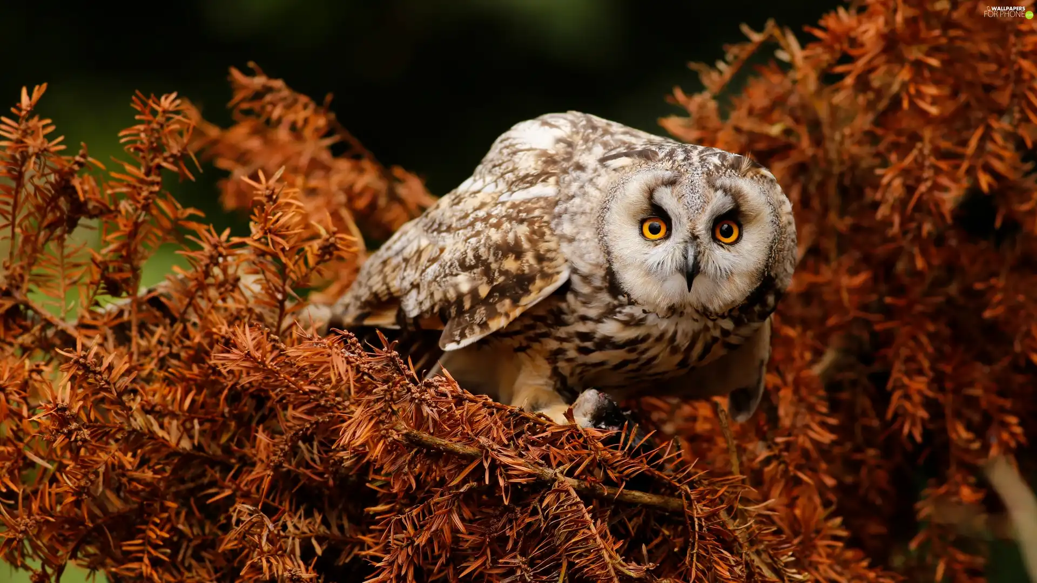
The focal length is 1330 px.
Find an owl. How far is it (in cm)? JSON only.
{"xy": [591, 273], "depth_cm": 64.9}
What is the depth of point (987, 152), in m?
0.713
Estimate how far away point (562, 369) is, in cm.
67.5
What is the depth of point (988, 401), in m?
0.735
